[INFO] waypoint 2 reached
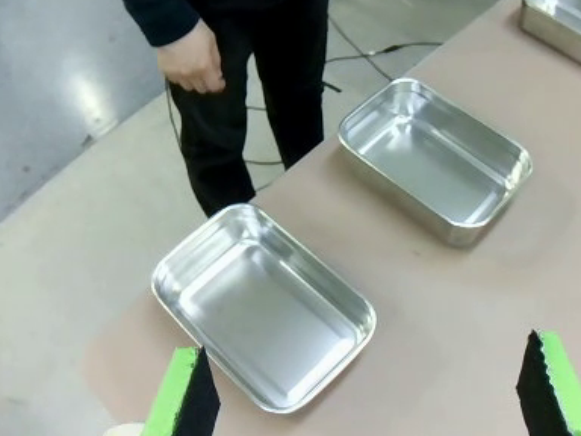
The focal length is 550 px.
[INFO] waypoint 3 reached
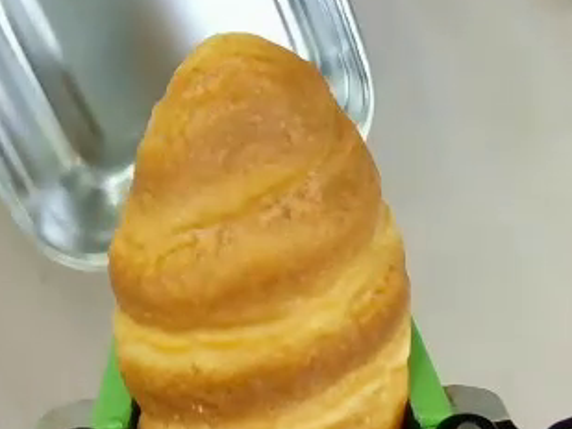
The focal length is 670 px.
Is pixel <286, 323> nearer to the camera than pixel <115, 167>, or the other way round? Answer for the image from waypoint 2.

pixel <286, 323>

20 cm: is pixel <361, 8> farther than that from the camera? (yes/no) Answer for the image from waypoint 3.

yes

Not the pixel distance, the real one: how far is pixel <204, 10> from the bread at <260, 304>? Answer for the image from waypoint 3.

17.5 cm

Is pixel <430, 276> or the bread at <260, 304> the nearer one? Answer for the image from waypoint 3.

the bread at <260, 304>

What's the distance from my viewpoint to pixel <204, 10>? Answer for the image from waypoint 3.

24.8 cm

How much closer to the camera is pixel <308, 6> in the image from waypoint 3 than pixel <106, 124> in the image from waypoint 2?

167.9 cm

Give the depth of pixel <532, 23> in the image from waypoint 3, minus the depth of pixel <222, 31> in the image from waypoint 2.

-60.6 cm

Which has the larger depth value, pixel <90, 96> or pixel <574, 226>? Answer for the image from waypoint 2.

pixel <90, 96>

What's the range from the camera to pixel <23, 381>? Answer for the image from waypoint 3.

30.7 cm

